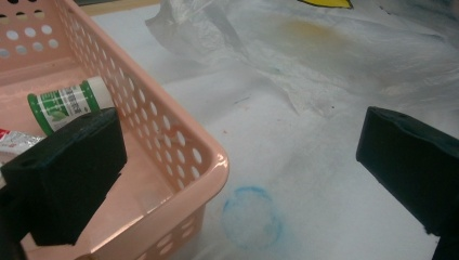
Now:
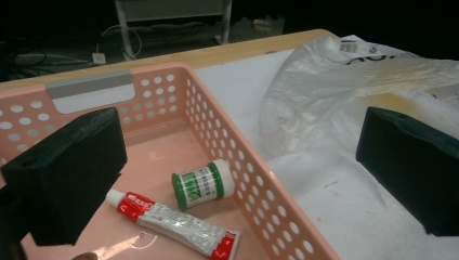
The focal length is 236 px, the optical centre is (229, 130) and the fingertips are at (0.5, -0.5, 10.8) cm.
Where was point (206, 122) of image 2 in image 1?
[84, 47]
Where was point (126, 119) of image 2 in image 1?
out of view
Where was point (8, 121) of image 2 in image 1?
out of view
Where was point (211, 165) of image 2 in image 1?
[84, 83]
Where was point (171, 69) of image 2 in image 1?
out of view
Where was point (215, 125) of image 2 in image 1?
[89, 42]
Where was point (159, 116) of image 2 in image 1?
[36, 53]
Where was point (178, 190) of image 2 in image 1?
[35, 111]
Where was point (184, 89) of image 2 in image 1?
[57, 14]
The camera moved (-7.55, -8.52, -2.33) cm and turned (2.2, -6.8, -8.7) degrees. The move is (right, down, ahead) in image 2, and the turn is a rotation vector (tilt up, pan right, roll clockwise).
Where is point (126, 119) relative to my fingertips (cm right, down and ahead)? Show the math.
In image 1: out of view, so can't triangulate
Depth by eye ≈ 28.6 cm
Right of the camera = (x - centre x) * depth / focal length = (126 - 229) * 28.6 / 236 = -12.5 cm
Down from the camera = (y - centre y) * depth / focal length = (119 - 130) * 28.6 / 236 = -1.3 cm
From the fingertips = (right, down, depth) - fingertips = (-12.5, -1.3, 28.6) - (0.5, -0.5, 10.8) = (-13.0, -0.8, 17.8) cm
Would closing now pinch that exact spot? no
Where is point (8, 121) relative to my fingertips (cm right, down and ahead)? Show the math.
In image 1: out of view, so can't triangulate
Depth by eye ≈ 22.4 cm
Right of the camera ≈ -21.3 cm
Down from the camera ≈ -0.8 cm
From the fingertips = (right, down, depth) - fingertips = (-21.3, -0.8, 22.4) - (0.5, -0.5, 10.8) = (-21.8, -0.3, 11.6) cm
Would closing now pinch that exact spot? no
